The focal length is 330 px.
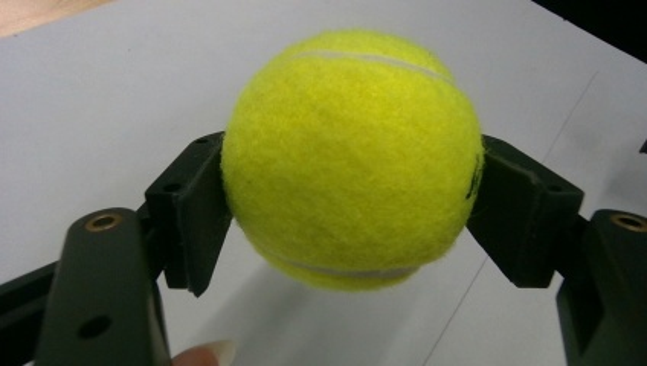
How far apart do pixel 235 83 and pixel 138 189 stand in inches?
3.67

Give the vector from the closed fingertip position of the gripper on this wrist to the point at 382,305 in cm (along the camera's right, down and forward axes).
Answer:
(2.4, 6.4, 5.3)

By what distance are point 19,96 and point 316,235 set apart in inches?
8.34

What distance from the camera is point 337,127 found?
7.2 cm

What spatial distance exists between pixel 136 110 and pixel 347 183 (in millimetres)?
174

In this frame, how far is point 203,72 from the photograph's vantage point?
0.719 feet

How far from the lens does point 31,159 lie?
169mm

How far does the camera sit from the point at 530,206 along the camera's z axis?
0.079 meters

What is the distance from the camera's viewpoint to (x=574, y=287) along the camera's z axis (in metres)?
0.072

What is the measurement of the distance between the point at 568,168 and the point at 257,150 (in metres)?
0.242

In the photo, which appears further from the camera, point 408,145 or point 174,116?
point 174,116

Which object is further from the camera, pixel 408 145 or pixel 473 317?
pixel 473 317

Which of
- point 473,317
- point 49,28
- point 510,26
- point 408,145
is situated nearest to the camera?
point 408,145

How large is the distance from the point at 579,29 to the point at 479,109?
19.5cm

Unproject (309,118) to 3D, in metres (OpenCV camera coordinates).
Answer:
(-0.003, -0.014, 0.073)

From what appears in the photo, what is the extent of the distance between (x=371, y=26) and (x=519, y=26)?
6.21 inches

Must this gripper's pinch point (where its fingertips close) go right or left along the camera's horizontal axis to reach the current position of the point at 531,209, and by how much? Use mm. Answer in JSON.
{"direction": "right", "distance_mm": 45}

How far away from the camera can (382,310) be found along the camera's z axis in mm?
159

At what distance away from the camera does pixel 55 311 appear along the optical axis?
5.1 centimetres

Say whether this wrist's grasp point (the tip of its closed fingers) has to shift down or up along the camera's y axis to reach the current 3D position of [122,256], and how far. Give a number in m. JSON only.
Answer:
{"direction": "down", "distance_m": 0.019}

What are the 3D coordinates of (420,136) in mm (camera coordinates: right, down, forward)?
(21, -10, 73)

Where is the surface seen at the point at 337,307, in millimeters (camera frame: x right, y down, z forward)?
(7, 59, 156)

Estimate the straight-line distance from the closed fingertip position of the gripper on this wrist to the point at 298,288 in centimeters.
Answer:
7.6

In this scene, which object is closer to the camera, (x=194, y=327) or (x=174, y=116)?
(x=194, y=327)

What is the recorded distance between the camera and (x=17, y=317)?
0.062 metres

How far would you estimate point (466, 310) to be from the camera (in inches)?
6.56

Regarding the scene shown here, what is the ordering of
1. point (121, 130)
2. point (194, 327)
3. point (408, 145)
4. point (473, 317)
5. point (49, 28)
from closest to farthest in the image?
1. point (408, 145)
2. point (194, 327)
3. point (473, 317)
4. point (121, 130)
5. point (49, 28)
